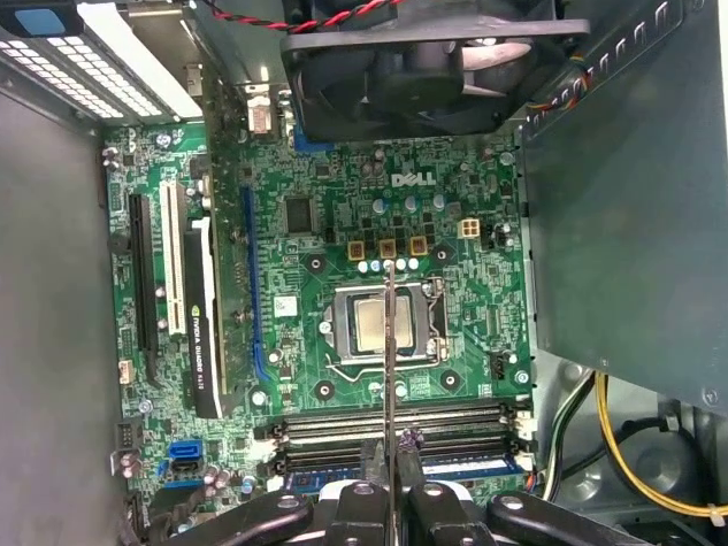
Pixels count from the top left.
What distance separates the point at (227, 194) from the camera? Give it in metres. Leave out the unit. 0.218
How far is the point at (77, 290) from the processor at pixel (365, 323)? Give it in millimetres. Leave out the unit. 156
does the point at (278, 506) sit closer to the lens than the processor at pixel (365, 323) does Yep.
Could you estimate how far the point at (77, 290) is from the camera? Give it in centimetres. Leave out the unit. 23.8
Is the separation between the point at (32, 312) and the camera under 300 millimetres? Yep.
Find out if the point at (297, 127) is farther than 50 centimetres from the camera Nope.
